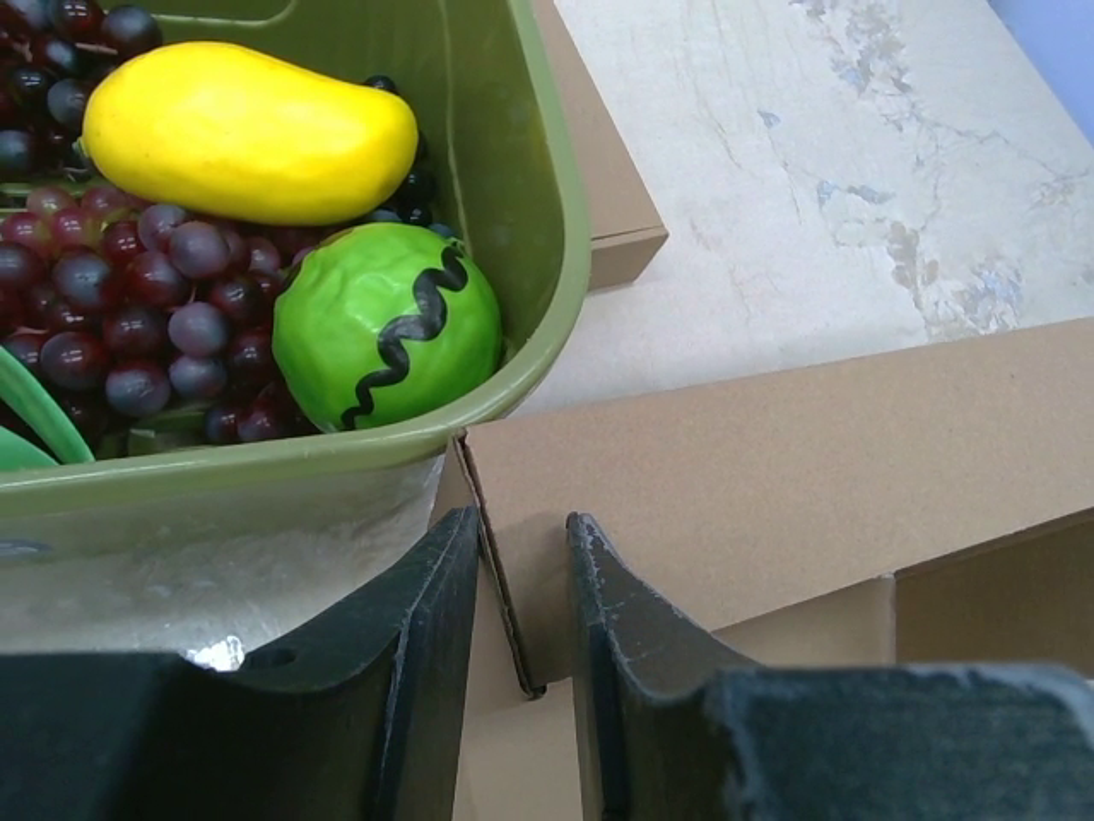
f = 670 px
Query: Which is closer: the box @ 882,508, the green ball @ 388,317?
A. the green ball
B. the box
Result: B. the box
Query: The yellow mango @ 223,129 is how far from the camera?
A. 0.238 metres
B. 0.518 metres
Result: A. 0.238 metres
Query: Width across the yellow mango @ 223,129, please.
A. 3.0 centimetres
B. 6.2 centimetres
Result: B. 6.2 centimetres
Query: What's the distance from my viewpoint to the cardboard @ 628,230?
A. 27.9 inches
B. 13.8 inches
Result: B. 13.8 inches
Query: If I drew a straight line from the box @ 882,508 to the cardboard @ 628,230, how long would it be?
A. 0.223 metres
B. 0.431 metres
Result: A. 0.223 metres
